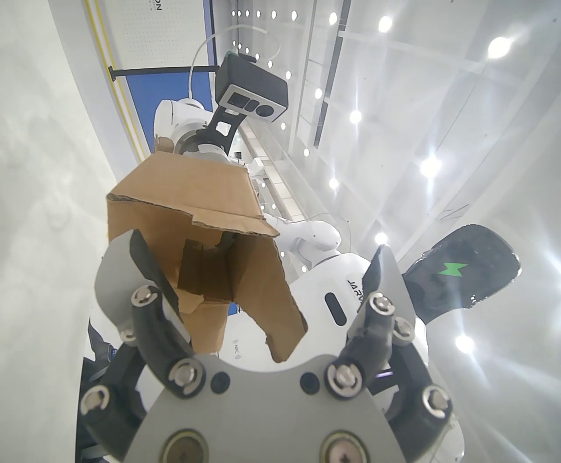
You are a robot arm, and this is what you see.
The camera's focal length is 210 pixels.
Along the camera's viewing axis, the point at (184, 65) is 227.2 centimetres out.
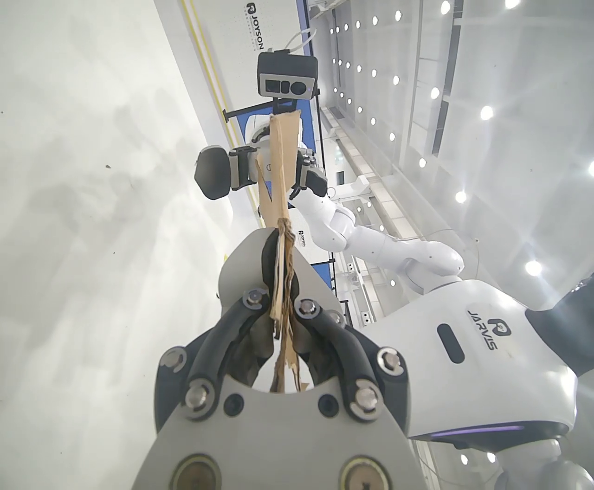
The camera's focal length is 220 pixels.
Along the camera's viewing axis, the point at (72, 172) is 21.3 centimetres out.
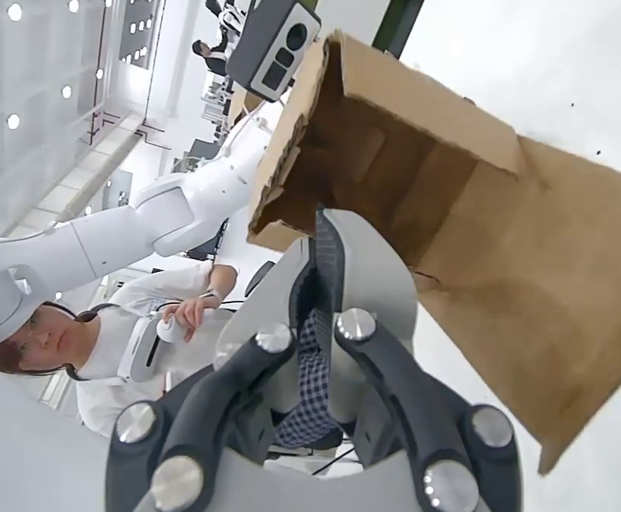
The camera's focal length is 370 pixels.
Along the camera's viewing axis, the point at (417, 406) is 6.9 centimetres out.
